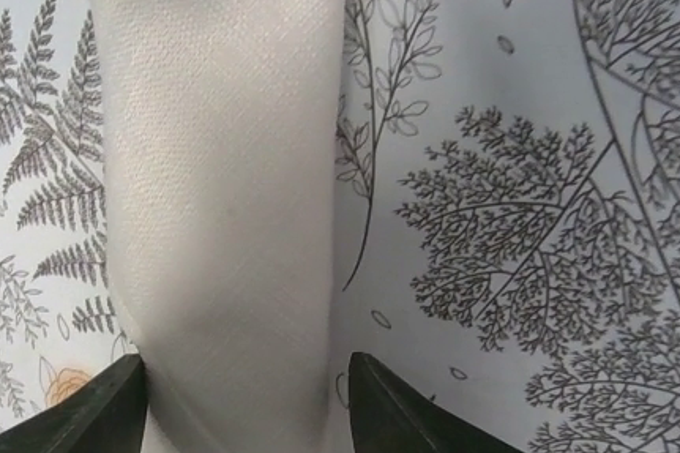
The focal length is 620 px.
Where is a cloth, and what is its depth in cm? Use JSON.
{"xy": [218, 52], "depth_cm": 12.0}
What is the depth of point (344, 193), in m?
0.143
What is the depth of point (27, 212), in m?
0.206
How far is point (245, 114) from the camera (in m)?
0.123
